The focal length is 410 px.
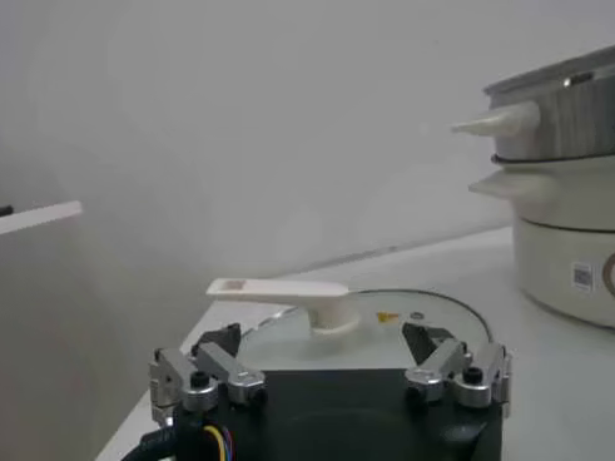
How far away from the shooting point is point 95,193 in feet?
2.474

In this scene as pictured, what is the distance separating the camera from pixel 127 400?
84.7 centimetres

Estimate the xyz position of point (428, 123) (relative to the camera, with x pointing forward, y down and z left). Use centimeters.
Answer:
(69.1, -17.9, -20.3)

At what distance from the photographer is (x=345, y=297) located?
1.318 ft

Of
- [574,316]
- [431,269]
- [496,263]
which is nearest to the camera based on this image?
[574,316]

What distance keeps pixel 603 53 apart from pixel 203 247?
0.641 meters

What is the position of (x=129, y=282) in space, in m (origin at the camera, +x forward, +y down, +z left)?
(0.789, 0.101, 0.345)

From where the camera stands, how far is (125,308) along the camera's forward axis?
80.1 centimetres

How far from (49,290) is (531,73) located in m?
0.873

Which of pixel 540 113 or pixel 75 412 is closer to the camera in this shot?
pixel 540 113

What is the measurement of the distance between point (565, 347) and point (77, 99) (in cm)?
79.8

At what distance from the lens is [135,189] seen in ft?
2.453

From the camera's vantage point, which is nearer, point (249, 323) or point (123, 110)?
point (249, 323)

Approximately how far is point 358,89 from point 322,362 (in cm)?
46.6

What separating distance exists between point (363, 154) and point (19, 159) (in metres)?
0.633

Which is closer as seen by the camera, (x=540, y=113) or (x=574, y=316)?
(x=540, y=113)

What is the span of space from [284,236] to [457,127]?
0.420 m

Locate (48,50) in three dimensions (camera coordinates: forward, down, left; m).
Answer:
(0.705, -0.312, 0.451)

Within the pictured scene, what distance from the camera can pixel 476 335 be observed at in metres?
0.385

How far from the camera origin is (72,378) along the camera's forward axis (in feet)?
2.771

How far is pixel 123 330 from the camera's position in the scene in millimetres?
812

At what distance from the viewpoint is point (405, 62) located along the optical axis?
67.3cm

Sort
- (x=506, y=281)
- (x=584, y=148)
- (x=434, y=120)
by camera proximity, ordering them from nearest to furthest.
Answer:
(x=584, y=148) < (x=506, y=281) < (x=434, y=120)
